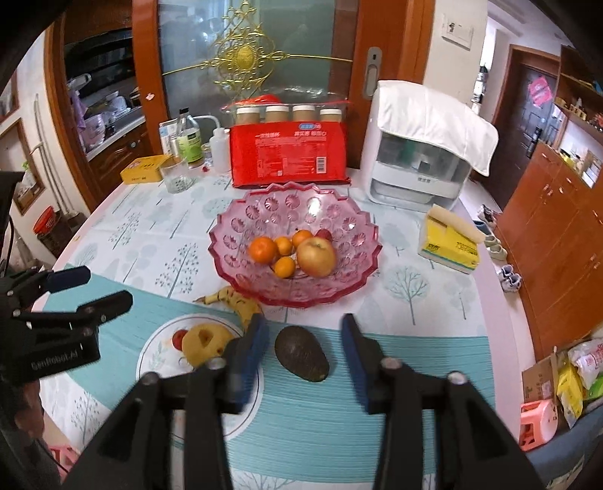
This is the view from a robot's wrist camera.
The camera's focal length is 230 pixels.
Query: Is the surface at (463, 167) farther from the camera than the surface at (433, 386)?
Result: yes
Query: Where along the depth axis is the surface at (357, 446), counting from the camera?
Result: Looks like 22.1 centimeters.
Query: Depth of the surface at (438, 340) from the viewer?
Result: About 31.8 centimeters from the camera.
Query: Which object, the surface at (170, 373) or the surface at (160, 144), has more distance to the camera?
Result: I'd go with the surface at (160, 144).
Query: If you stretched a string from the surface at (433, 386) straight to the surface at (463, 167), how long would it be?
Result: Around 53.8 centimeters.
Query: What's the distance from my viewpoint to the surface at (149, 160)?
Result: The depth is 59.1 centimeters.
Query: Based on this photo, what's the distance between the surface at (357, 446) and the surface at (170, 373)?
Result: approx 28.0 centimeters
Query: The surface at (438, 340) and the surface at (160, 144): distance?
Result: Looks like 102.1 centimeters.
